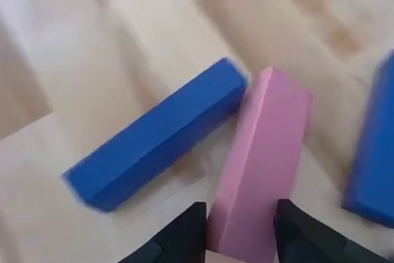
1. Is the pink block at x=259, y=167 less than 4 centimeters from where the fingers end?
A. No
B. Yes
B. Yes
